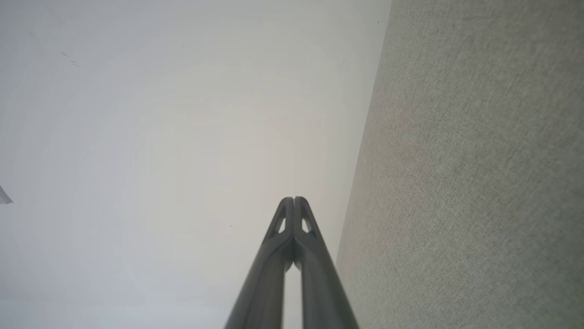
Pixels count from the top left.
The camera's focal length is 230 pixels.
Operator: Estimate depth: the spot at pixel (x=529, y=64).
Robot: roughly 11.8 cm
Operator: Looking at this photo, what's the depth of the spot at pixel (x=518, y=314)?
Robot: roughly 12.5 cm
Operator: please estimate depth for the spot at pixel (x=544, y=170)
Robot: roughly 11.2 cm
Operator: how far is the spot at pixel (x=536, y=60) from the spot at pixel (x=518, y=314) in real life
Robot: roughly 14.5 cm
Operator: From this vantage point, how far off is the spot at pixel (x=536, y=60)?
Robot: roughly 11.3 cm
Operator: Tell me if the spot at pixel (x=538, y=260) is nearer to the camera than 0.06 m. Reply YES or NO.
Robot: NO
